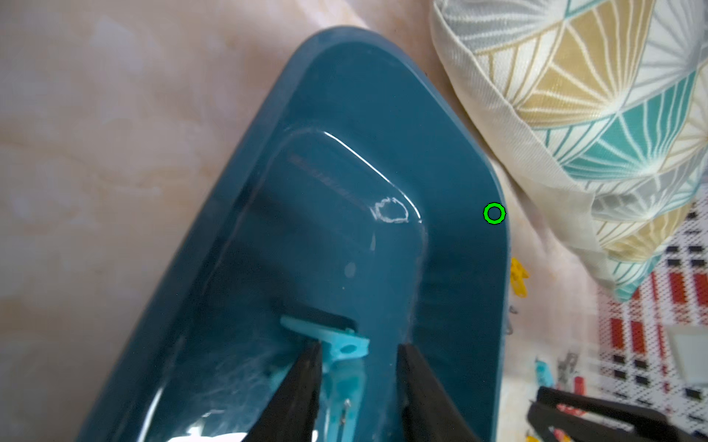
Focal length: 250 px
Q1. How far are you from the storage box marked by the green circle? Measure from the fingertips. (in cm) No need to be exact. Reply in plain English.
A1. The storage box marked by the green circle is located 13 cm from the end effector's fingertips.

